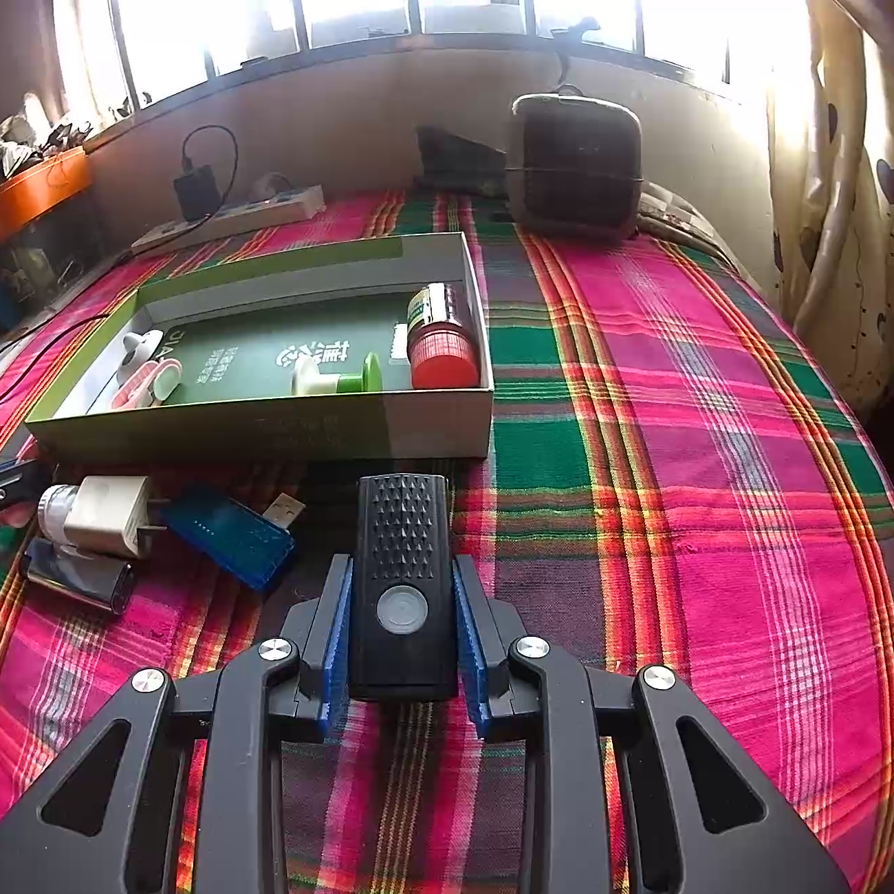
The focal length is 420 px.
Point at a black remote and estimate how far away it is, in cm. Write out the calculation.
Pixel: (401, 606)
Endpoints: (353, 587), (451, 587)
Size in the image = 451 - 353 = 98 px
Actual size ≈ 2.6 cm
Depth = focal length × actual size / size in the image = 420 × 2.6 / 98 = 11.1 cm
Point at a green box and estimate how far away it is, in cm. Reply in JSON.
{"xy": [409, 423], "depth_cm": 15.3}
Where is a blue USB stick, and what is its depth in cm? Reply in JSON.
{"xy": [219, 526], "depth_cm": 14.0}
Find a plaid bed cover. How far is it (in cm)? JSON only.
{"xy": [677, 498], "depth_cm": 14.2}
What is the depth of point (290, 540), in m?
0.136
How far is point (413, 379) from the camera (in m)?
0.173
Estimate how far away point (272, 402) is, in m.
0.148
